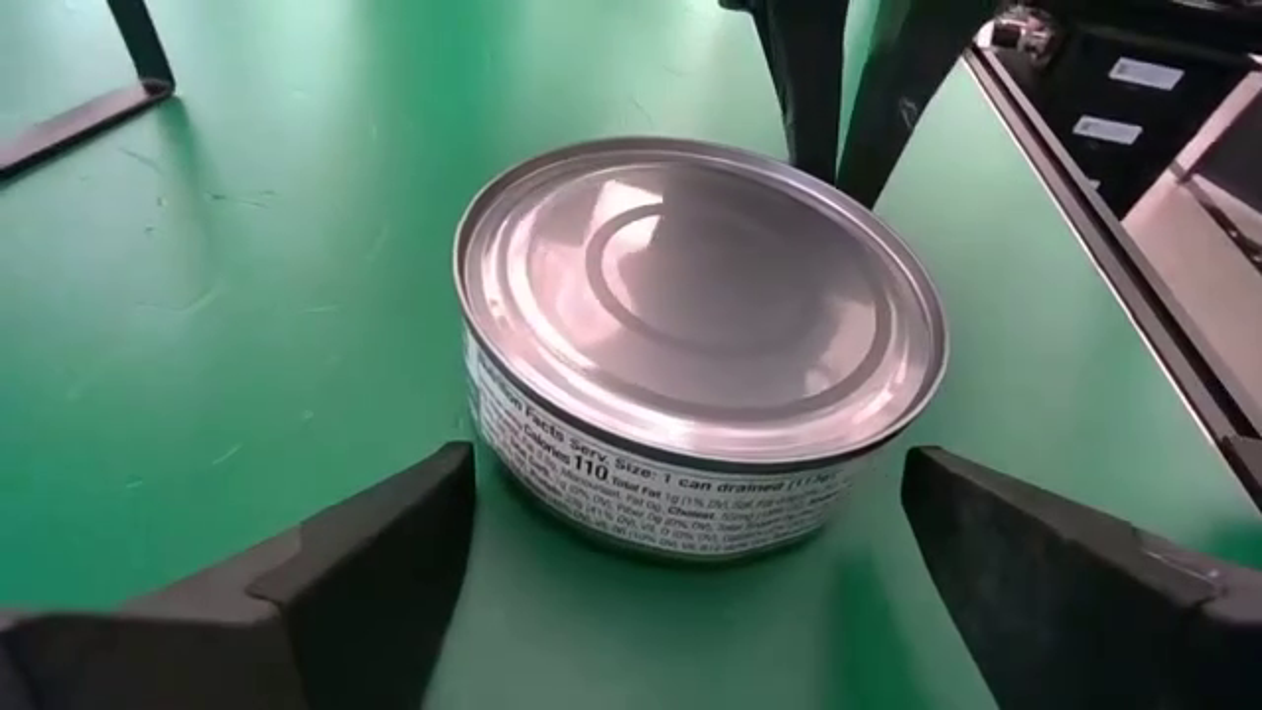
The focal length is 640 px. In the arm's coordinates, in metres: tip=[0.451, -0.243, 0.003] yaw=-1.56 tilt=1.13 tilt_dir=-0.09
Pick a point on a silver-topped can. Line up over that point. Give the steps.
Silver-topped can: at (706, 324)
Spot straight below the gripper: (695, 473)
Error right in the picture ≈ -0.003 m
Error up in the picture ≈ 0.013 m
Picture right, in the arm's axes = (cos(yaw), sin(yaw)) = (cos(-1.56), sin(-1.56)) = (0.011, -1.000)
Picture up, in the arm's axes = (-sin(yaw), cos(yaw)) = (1.000, 0.011)
Move = error right × picture right + error up × picture up = -0.003 × (0.011, -1.000) + 0.013 × (1.000, 0.011) = (0.013, 0.003) m
New position = tip + move = (0.451, -0.243) + (0.013, 0.003) = (0.464, -0.240) m
Distance to move = √(0.013² + 0.003²) = 0.013 m
Lined up before moving (within 0.02 m)? 0.013 < 0.02, so yes
